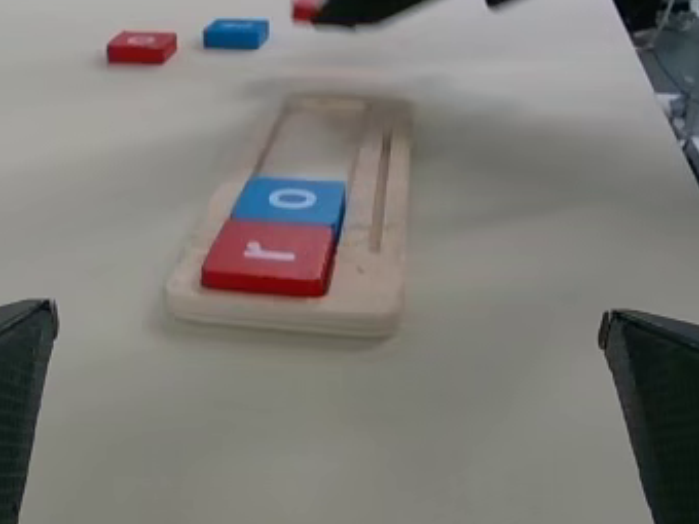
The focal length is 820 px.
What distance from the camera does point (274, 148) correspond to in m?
0.307

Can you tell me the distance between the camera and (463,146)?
1.069 ft

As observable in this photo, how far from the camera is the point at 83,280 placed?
23.3 centimetres

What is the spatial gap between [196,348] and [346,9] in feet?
0.675

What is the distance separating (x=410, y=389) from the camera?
198mm

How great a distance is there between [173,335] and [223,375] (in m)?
0.022

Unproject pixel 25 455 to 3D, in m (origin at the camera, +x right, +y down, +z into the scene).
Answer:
(-0.038, 0.023, 0.090)

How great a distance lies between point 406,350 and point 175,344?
6.0cm

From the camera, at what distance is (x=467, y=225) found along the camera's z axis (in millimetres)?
273

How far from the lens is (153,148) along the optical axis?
0.315 metres

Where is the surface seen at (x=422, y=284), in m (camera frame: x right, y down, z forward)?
(0.021, 0.007, 0.241)

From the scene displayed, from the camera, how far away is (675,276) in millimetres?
246

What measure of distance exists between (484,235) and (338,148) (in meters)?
0.071

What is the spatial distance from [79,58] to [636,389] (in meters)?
0.387

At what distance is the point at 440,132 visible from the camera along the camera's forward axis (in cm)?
33.8

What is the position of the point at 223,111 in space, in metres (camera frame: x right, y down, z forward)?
(-0.056, -0.066, 0.353)

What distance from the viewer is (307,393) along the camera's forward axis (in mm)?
195

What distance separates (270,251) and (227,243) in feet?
0.041
